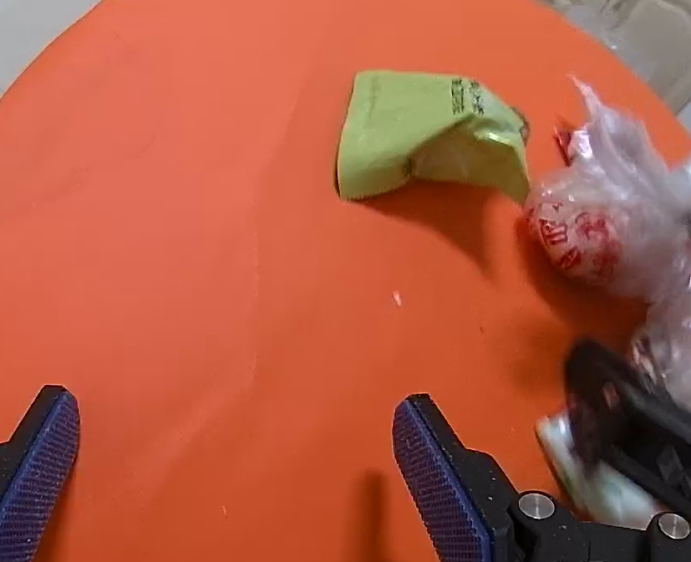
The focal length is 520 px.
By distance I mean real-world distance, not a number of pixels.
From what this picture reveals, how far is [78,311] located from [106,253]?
0.02 meters

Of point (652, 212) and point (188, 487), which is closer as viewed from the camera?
point (188, 487)

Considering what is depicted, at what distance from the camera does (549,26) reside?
0.42m

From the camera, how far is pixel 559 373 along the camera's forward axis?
21.9cm

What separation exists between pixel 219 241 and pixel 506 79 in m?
0.24

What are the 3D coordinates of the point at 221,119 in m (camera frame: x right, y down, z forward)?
(-0.052, -0.070, 0.216)

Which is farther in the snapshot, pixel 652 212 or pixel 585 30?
pixel 585 30

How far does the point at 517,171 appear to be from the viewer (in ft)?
0.72

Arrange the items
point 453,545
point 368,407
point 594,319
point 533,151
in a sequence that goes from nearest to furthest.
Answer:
point 453,545, point 368,407, point 594,319, point 533,151

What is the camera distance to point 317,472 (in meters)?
0.16

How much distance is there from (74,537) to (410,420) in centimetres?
9.6

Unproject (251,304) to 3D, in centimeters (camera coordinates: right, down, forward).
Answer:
(-3.1, 0.8, 17.7)

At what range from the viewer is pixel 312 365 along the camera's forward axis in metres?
0.18

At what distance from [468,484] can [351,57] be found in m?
0.24

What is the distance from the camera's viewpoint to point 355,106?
9.20 inches

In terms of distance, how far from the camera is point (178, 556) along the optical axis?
0.424 ft

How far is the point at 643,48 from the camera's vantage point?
51.53 inches

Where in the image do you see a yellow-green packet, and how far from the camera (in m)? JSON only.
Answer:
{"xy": [424, 139], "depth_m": 0.213}
